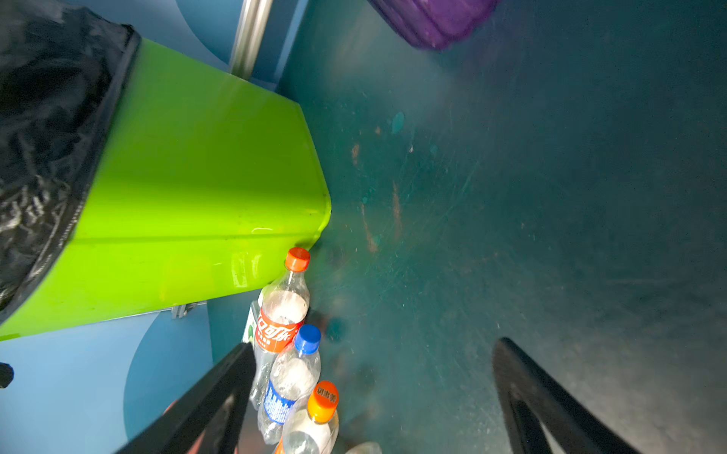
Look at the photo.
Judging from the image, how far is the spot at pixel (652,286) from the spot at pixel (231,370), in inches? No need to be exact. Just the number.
7
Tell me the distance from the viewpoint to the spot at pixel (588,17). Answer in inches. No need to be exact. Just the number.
6
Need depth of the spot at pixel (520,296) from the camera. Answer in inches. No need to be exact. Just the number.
7
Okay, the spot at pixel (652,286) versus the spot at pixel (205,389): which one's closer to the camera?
spot at pixel (205,389)
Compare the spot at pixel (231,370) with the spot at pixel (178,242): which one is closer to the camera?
spot at pixel (231,370)
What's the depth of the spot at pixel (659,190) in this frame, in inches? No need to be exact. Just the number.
5
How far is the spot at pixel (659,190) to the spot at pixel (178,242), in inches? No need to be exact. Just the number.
14
